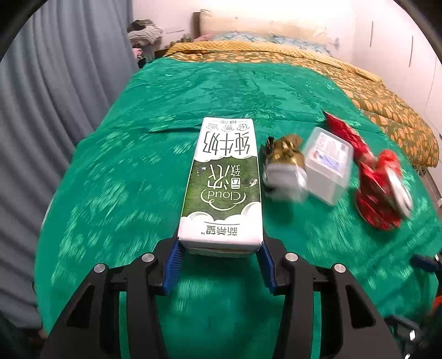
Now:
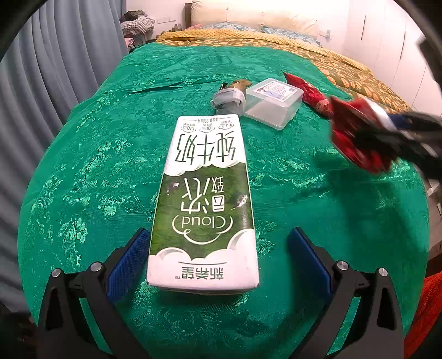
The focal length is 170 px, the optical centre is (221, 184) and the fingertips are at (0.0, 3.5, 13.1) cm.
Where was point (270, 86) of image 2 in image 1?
[322, 144]
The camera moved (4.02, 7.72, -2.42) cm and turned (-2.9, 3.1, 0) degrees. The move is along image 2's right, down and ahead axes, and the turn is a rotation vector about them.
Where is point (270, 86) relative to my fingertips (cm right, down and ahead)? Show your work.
In image 1: (322, 144)
Lens distortion: too large to triangulate
Estimated depth ≈ 19.1 cm
Right of the camera ≈ 6.6 cm
Down from the camera ≈ -13.1 cm
Offset = (right, down, depth) − fingertips = (6.6, -13.1, 19.1) − (0.0, 3.5, 13.1) = (6.6, -16.6, 6.0) cm
Would closing now pinch that exact spot? no
